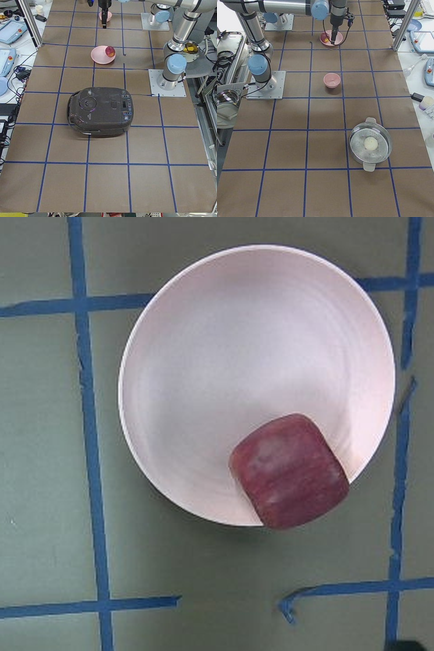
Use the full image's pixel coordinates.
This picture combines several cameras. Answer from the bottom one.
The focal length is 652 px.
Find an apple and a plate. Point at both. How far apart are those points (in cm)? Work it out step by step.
Apple: pixel (288, 469), depth ≈ 42.8 cm
Plate: pixel (238, 348), depth ≈ 47.4 cm
Gap across the image ≈ 9.4 cm
Depth gap = 47.4 − 42.8 = 4.6 cm
Distance = √(gap across the image² + depth gap²) = √(9.4² + 4.6²) = 10.5 cm
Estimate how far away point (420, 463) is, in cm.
50.6
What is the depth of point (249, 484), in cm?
44.1
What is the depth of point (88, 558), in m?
0.521
